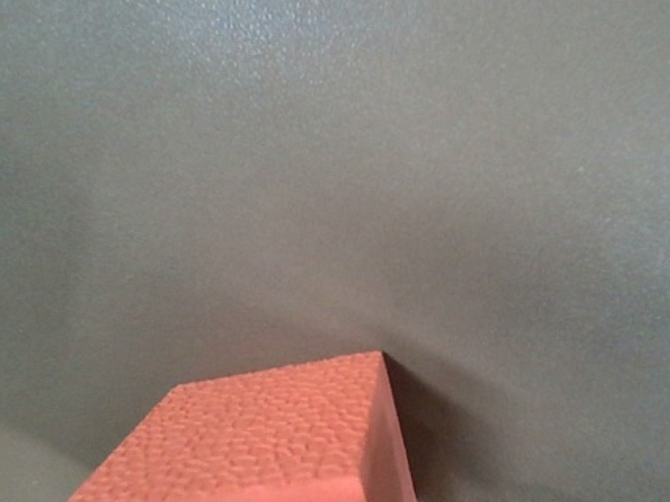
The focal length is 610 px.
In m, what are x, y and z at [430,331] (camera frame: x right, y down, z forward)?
(0.025, 0.021, 0.155)

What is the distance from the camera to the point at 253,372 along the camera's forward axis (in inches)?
6.47

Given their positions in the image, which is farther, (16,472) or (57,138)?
(16,472)

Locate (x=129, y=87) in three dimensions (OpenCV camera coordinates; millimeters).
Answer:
(-51, -40, 155)

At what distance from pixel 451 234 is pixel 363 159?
0.03 m

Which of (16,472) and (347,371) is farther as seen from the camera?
(16,472)

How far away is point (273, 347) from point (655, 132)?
10.6cm

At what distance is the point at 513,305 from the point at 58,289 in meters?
0.12

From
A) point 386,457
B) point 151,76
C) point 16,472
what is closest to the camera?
point 386,457

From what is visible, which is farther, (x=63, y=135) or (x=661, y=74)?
(x=63, y=135)

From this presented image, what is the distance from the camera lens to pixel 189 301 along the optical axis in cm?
16.3

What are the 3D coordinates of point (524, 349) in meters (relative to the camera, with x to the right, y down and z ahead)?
(0.048, 0.025, 0.152)

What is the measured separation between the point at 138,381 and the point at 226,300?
37 millimetres

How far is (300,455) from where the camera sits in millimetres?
112

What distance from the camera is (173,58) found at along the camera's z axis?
6.00 inches

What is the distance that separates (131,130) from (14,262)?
0.169 feet

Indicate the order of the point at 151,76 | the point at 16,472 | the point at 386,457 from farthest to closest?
the point at 16,472 → the point at 151,76 → the point at 386,457

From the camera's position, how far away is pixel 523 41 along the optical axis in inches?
5.50

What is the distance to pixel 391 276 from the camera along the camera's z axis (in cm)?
15.4

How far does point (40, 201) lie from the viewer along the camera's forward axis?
165 mm

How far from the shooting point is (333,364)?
15.6 centimetres

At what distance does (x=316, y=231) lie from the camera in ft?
0.51

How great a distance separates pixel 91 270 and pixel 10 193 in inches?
1.17
